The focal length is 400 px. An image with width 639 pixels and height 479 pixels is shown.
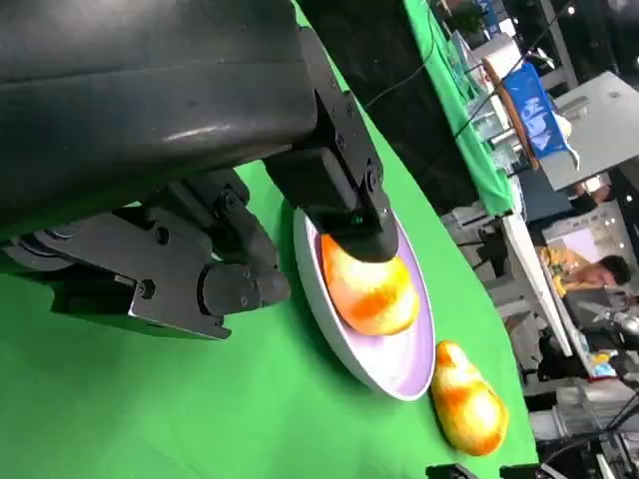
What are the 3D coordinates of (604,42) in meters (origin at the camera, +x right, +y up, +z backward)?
(3.613, 2.582, -5.024)

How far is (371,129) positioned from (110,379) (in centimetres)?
48.0

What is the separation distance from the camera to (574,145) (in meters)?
1.292

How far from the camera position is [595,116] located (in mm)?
1310

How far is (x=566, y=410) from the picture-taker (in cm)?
228.5

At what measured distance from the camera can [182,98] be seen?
6.3 cm

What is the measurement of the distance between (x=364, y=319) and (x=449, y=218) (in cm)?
87.8

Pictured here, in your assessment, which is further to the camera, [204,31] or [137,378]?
[137,378]

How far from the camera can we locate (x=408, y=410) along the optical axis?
32.0 cm

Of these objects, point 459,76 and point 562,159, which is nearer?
point 459,76

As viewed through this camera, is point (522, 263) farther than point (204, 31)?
Yes

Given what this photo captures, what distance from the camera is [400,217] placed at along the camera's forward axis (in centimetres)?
49.5

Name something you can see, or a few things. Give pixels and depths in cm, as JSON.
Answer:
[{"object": "person", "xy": [589, 270], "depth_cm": 261.1}, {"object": "plated bun", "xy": [371, 289], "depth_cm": 26.2}, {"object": "plate", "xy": [399, 364], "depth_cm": 32.1}, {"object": "loose bun", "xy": [466, 405], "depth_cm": 34.5}]

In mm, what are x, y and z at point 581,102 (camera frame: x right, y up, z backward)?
(917, 499, -1389)

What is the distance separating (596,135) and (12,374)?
1.548m

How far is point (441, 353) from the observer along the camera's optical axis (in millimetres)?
377

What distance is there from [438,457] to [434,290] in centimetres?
20.5

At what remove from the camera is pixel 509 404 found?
57.0cm
